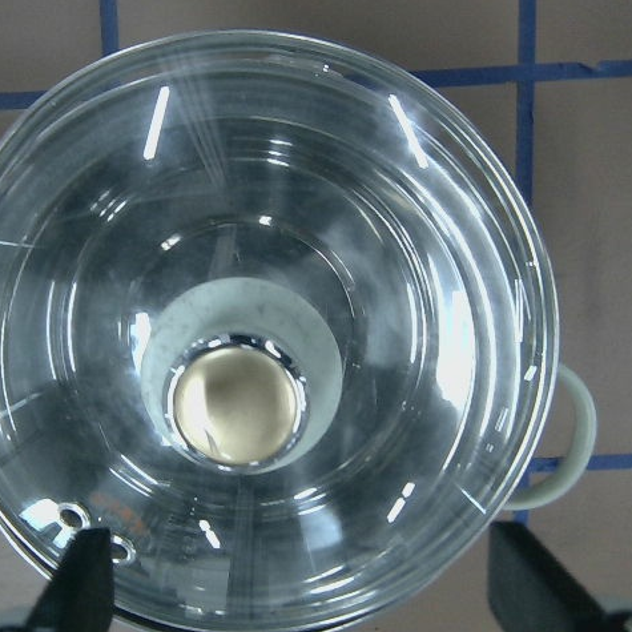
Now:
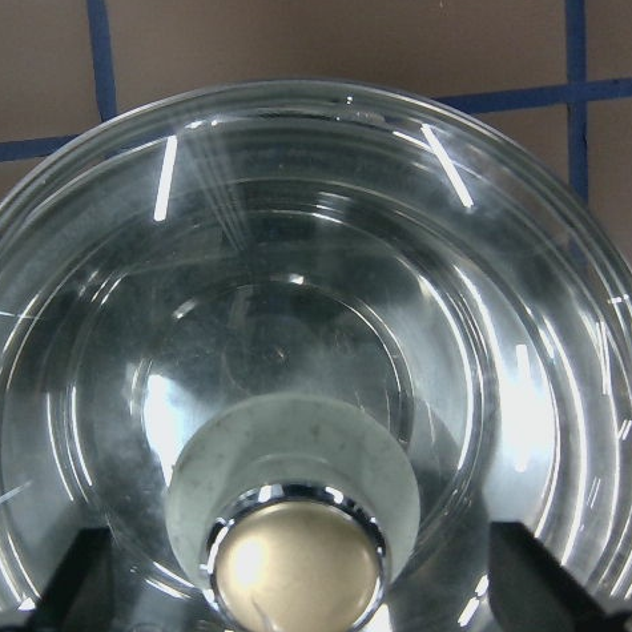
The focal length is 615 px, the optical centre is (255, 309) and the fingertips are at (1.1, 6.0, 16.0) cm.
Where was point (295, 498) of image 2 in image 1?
[238, 345]
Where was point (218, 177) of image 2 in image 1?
[200, 113]
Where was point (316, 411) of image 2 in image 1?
[261, 292]
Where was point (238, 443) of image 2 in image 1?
[200, 316]
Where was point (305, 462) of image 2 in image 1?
[249, 324]
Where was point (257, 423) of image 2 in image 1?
[215, 300]
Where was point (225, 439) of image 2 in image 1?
[189, 312]
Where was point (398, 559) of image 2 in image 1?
[321, 414]
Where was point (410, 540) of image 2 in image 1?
[333, 403]
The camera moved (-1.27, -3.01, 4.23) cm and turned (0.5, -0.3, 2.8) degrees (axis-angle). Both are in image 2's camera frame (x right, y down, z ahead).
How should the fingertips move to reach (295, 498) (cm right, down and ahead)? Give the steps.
In image 1: (238, 345)
Lens distortion: small
With the camera's turn undone = (238, 345) rotated by (-0.5, 0.3, -2.8) degrees = (243, 351)
Shift in y = 351 - 498 = -147 px
Pixels from centre = 351 - 309 = 42 px
Depth = (focal length * move down - pixels from centre * move ahead) / shift = (615 * (-3.01) - 42 * 4.23) / (-147) = (-1851.15 - 177.66) / (-147) = -2028.81 / (-147) = 13.8 cm
Right of the camera = (x - centre x) * depth / focal length = (295 - 255) * 13.8 / 615 = 0.9 cm
Down from the camera = (y - centre y) * depth / focal length = (498 - 309) * 13.8 / 615 = 4.2 cm
Offset = (right, down, depth) - fingertips = (0.9, 4.2, 13.8) - (1.1, 6.0, 16.0) = (-0.2, -1.8, -2.2) cm
Would the fingertips close on that exact spot? no
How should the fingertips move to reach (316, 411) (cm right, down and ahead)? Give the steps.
In image 1: (261, 292)
Lens distortion: small
With the camera's turn undone = (261, 292) rotated by (-0.5, 0.3, -2.8) degrees = (264, 297)
Shift in y = 297 - 411 = -114 px
Pixels from centre = 297 - 309 = -12 px
Depth = (focal length * move down - pixels from centre * move ahead) / shift = (615 * (-3.01) - (-12) * 4.23) / (-114) = (-1851.15 - (-50.76)) / (-114) = -1800.39 / (-114) = 15.8 cm
Right of the camera = (x - centre x) * depth / focal length = (316 - 255) * 15.8 / 615 = 1.6 cm
Down from the camera = (y - centre y) * depth / focal length = (411 - 309) * 15.8 / 615 = 2.6 cm
Offset = (right, down, depth) - fingertips = (1.6, 2.6, 15.8) - (1.1, 6.0, 16.0) = (0.5, -3.4, -0.2) cm
Would the fingertips close on that exact spot? no
